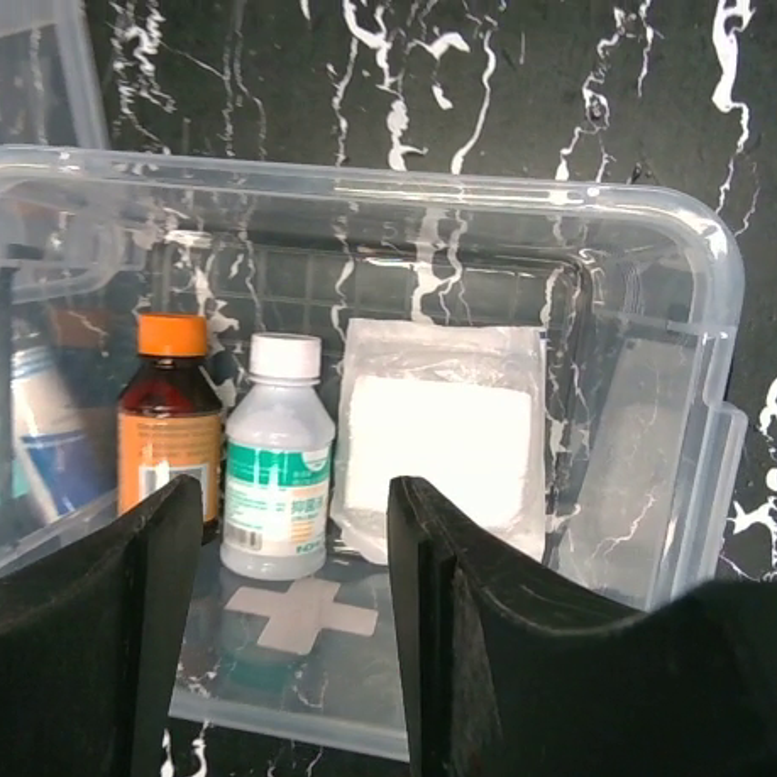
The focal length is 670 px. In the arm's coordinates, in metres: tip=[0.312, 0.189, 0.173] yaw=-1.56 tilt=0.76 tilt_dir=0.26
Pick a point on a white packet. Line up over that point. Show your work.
White packet: at (442, 407)
Where the gripper would land: (371, 408)
Error right in the picture ≈ 0.029 m
Error up in the picture ≈ 0.001 m
Picture right, in the arm's axes = (cos(yaw), sin(yaw)) = (cos(-1.56), sin(-1.56)) = (0.011, -1.000)
Picture up, in the arm's axes = (-sin(yaw), cos(yaw)) = (1.000, 0.011)
Move = error right × picture right + error up × picture up = 0.029 × (0.011, -1.000) + 0.001 × (1.000, 0.011) = (0.001, -0.029) m
Goal = tip + move = (0.312, 0.189) + (0.001, -0.029) = (0.313, 0.160) m
Distance to move = √(0.001² + (-0.029)²) = 0.029 m
Lined up before moving (within 0.02 m)? 0.029 ≥ 0.02, so no
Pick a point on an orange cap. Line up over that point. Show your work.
Orange cap: at (165, 334)
Where the gripper would land: (371, 408)
Error right in the picture ≈ -0.084 m
Error up in the picture ≈ 0.029 m
Picture right, in the arm's axes = (cos(yaw), sin(yaw)) = (cos(-1.56), sin(-1.56)) = (0.011, -1.000)
Picture up, in the arm's axes = (-sin(yaw), cos(yaw)) = (1.000, 0.011)
Move = error right × picture right + error up × picture up = -0.084 × (0.011, -1.000) + 0.029 × (1.000, 0.011) = (0.028, 0.084) m
Goal = tip + move = (0.312, 0.189) + (0.028, 0.084) = (0.340, 0.273) m
Distance to move = √(0.028² + 0.084²) = 0.089 m
Lined up before moving (within 0.02 m)? 0.089 ≥ 0.02, so no
